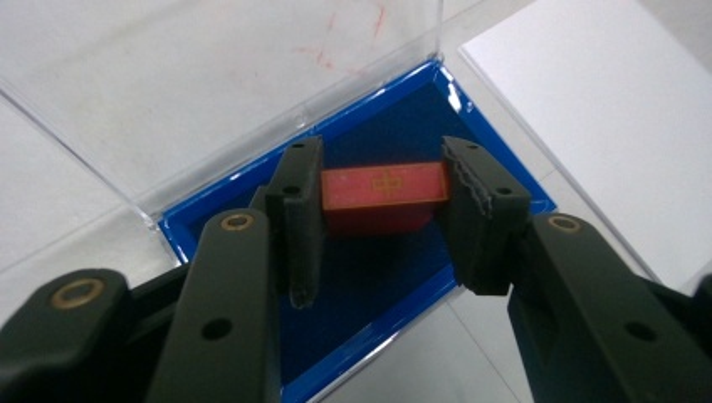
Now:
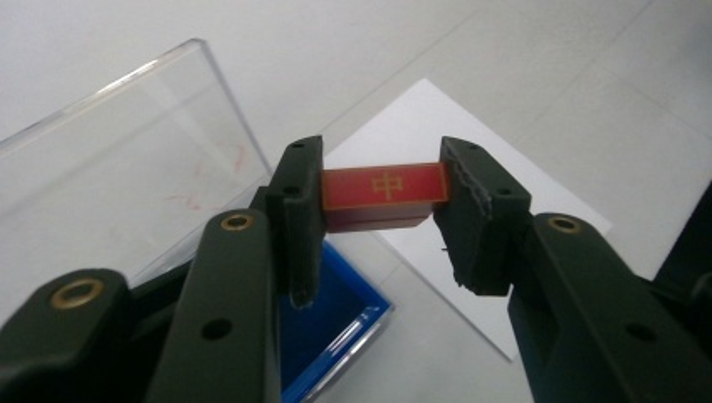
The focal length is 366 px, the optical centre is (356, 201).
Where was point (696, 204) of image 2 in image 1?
out of view
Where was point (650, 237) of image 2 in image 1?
out of view
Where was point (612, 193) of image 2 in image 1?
out of view
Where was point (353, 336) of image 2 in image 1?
hidden
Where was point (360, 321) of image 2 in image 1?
hidden
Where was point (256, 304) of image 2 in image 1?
on the gripper
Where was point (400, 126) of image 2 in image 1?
[566, 17]
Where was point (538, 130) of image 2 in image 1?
out of view
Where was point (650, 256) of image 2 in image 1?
out of view
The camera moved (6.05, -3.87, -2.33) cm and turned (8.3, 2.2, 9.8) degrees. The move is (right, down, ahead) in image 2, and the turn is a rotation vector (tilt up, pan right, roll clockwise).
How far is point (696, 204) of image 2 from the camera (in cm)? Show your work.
In image 1: out of view, so can't triangulate
Estimated depth ≈ 23.1 cm
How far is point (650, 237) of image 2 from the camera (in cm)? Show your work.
In image 1: out of view, so can't triangulate
Estimated depth ≈ 21.8 cm
